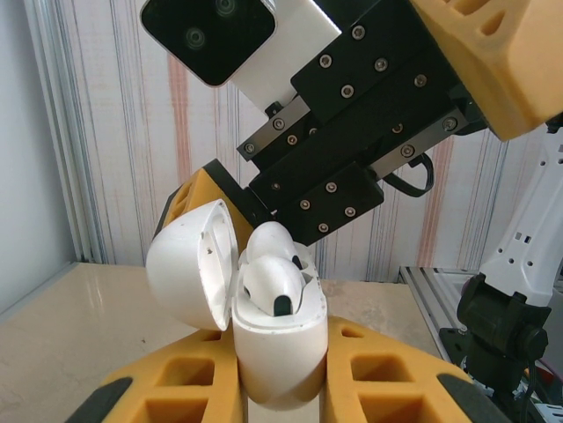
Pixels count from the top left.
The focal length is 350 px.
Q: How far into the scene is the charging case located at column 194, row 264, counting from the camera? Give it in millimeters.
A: 71
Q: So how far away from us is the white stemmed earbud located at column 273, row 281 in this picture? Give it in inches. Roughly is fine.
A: 3
